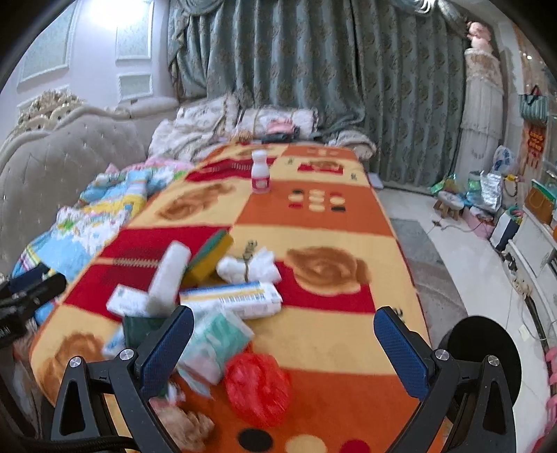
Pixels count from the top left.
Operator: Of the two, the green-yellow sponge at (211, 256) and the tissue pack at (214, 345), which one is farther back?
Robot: That would be the green-yellow sponge.
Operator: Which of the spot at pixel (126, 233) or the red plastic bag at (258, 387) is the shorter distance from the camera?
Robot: The red plastic bag at (258, 387) is closer to the camera.
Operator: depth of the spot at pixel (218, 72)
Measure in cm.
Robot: It's about 147.8 cm away.
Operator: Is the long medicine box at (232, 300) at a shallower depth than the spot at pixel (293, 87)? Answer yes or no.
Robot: Yes.
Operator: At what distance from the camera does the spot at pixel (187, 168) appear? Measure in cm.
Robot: Its depth is about 108.4 cm.
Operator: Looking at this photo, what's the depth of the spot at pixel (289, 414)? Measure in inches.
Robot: It's roughly 6.5 in from the lens.
